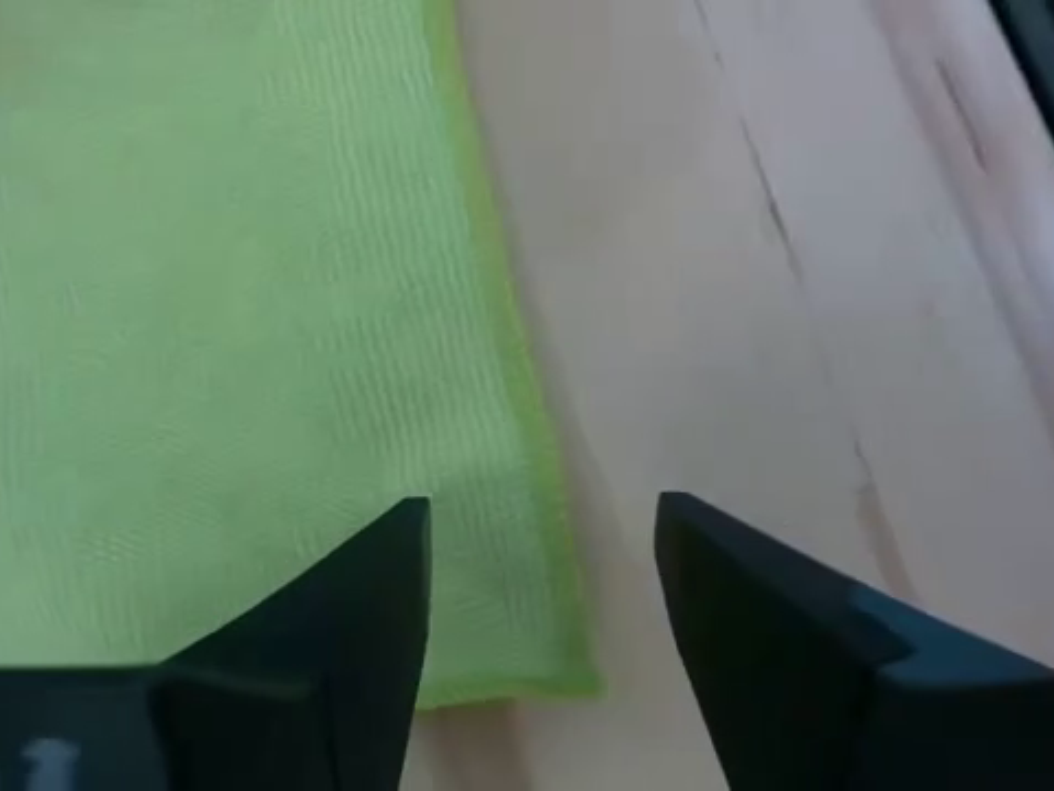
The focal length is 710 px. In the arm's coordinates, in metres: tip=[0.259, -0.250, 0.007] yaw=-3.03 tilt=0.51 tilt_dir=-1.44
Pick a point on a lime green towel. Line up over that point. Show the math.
Lime green towel: pixel (143, 332)
Where the gripper would land: (534, 526)
Gap right in the image ≈ -0.071 m
Gap up in the image ≈ 0.035 m
Image right, in the arm's axes = (cos(yaw), sin(yaw)) = (cos(-3.03), sin(-3.03)) = (-0.994, -0.111)
Image up, in the arm's axes = (-sin(yaw), cos(yaw)) = (0.111, -0.994)
Move = gap right × image right + gap up × image up = -0.071 × (-0.994, -0.111) + 0.035 × (0.111, -0.994) = (0.074, -0.027) m
Goal = tip + move = (0.259, -0.250) + (0.074, -0.027) = (0.333, -0.277) m
Length of the move = √(0.074² + (-0.027)²) = 0.079 m
Lined up before moving (within 0.02 m)? 0.079 ≥ 0.02, so no
